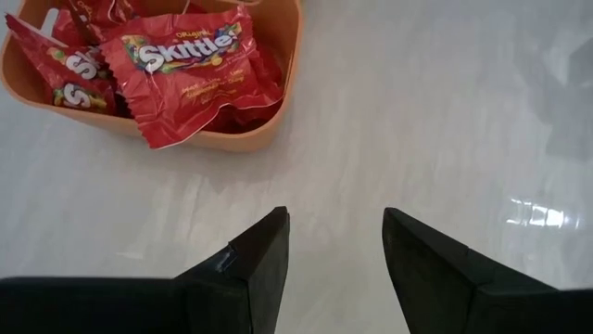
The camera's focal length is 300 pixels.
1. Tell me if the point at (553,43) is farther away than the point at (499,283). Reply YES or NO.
YES.
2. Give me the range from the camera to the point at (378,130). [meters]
About 0.226 metres.
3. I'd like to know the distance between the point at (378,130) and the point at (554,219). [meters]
About 0.144 metres.
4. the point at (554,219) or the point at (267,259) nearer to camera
The point at (267,259).
